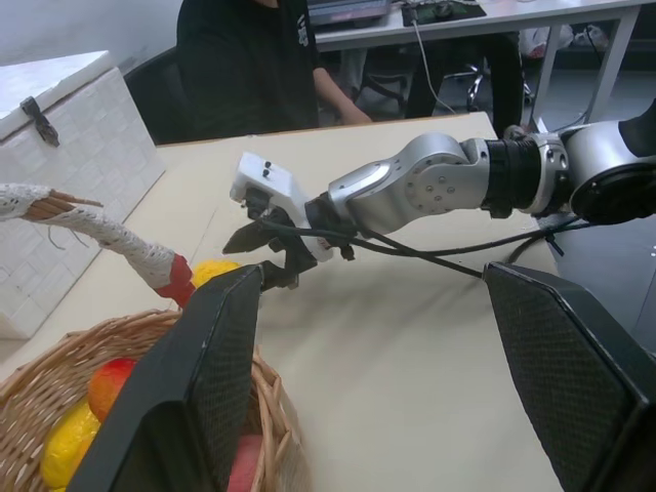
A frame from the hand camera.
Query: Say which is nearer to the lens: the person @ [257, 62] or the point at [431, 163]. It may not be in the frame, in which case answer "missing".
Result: The point at [431, 163]
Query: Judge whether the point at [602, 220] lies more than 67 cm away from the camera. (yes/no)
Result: No
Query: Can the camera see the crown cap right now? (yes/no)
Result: No
